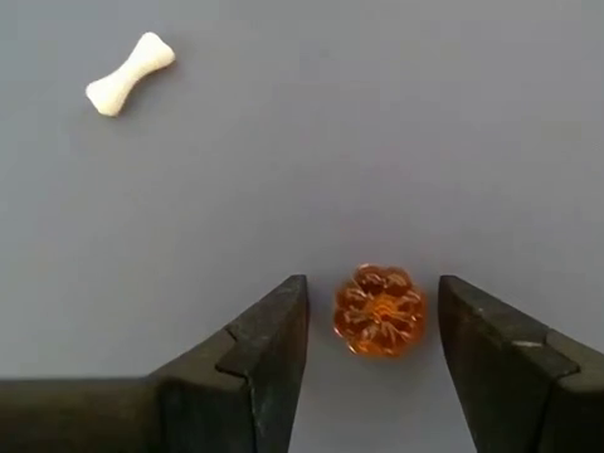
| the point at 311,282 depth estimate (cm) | 10.9 |
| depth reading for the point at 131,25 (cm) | 11.5 |
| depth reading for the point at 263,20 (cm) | 11.3 |
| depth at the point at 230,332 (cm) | 7.3 |
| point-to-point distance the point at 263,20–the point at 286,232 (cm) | 5.9 |
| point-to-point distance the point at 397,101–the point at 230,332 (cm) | 7.4 |
